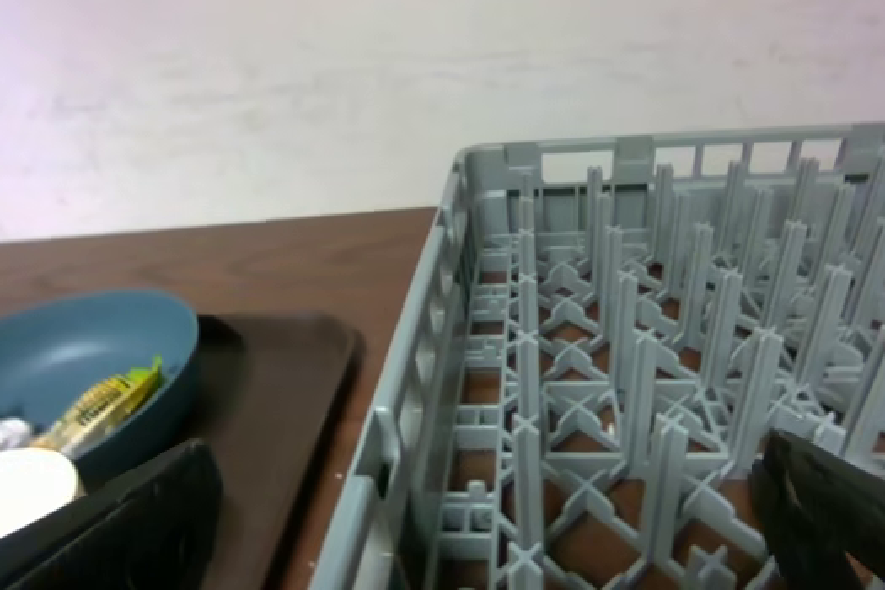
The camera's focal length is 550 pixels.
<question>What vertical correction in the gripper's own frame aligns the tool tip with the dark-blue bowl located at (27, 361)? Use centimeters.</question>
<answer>The gripper should go 13.9 cm down.</answer>
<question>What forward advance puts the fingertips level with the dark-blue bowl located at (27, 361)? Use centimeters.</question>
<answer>25.3 cm in the pointing direction.</answer>
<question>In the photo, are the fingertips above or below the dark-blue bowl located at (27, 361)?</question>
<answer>The fingertips appear below the dark-blue bowl located at (27, 361) in the photo.</answer>
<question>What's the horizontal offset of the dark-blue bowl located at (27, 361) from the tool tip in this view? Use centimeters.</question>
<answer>32.2 cm to the left, more or less.</answer>
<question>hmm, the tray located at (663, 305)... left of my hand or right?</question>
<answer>right</answer>
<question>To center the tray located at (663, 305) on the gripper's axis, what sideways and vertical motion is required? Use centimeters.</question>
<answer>You'd move 13.6 cm to the right and 11.1 cm down.</answer>
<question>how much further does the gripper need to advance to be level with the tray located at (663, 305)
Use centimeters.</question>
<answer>29.0 cm in the pointing direction.</answer>
